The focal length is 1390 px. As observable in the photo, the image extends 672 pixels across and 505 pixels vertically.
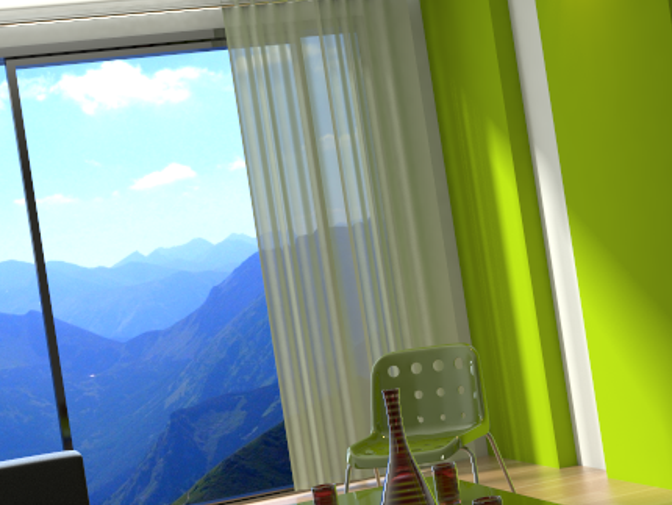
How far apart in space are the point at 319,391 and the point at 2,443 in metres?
6.45

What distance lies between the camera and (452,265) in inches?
300

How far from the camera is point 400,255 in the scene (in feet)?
24.2

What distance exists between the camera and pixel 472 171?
23.9 ft

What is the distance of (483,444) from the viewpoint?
7.60 metres

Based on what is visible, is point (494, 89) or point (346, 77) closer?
point (494, 89)

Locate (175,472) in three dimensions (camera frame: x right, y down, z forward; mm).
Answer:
(-1530, 2108, 13238)

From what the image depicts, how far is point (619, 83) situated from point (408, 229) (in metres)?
1.99

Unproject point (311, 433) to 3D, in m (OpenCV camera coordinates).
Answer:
(-0.13, 0.95, 7.22)

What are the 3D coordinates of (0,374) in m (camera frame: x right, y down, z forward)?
(-3.11, 1.13, 12.91)

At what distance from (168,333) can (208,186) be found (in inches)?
57.5

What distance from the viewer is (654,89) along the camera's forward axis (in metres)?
5.45

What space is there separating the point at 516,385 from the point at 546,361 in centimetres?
39

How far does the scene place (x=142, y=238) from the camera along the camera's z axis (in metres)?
13.3

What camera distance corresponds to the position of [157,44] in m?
7.25

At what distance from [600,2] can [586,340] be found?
5.03 feet

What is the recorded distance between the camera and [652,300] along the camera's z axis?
18.6 feet

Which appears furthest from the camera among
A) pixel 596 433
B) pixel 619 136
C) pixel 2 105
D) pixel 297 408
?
pixel 2 105

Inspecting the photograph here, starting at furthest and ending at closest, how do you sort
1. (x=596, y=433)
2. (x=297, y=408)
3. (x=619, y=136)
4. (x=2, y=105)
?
(x=2, y=105)
(x=297, y=408)
(x=596, y=433)
(x=619, y=136)

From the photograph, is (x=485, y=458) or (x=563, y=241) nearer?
(x=563, y=241)

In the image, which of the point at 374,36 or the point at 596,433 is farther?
the point at 374,36

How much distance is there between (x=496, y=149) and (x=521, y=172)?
229 mm

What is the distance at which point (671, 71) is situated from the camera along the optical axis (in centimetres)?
531
